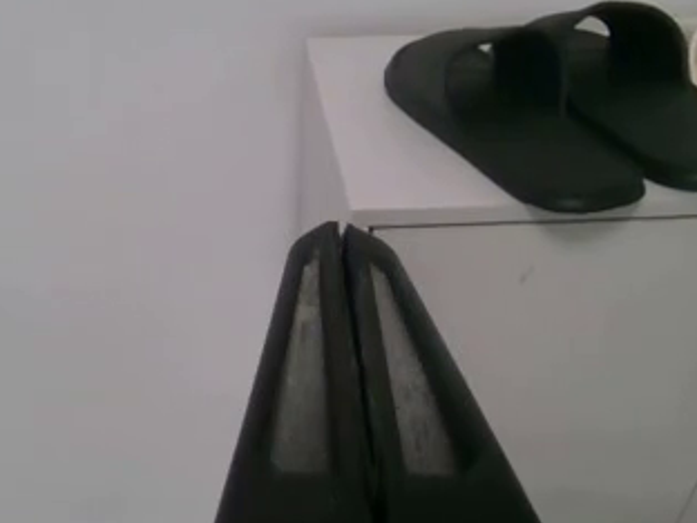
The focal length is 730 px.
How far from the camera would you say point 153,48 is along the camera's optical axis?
1.579 ft

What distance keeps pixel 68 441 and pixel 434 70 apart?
0.495 m

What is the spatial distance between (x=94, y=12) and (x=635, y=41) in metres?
0.323

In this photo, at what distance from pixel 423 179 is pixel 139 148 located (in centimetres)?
27.6

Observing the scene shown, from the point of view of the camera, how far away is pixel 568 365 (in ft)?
1.186

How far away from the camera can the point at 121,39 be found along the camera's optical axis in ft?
1.558

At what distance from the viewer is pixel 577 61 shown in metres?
0.409

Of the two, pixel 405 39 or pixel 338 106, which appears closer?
pixel 338 106

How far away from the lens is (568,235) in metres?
0.316

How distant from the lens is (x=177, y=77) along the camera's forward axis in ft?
1.622

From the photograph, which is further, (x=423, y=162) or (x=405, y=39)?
(x=405, y=39)

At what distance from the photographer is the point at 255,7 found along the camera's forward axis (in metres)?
0.480

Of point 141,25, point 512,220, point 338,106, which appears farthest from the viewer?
point 141,25

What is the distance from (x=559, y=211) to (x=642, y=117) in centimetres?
9.3

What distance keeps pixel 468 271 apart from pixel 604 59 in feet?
0.565

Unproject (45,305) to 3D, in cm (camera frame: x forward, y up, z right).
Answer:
(57.4, -3.5, -24.8)

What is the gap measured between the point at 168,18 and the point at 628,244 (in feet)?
1.048

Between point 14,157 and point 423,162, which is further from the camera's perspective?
point 14,157

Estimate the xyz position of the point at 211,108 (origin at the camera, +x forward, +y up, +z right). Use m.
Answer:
(0.510, 0.108, -0.098)

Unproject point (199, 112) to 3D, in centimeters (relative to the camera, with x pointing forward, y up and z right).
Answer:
(51.0, 10.5, -10.6)

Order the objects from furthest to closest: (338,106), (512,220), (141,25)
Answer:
(141,25) > (338,106) > (512,220)

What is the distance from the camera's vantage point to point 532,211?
30.5cm

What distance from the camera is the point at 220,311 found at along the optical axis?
0.601 meters
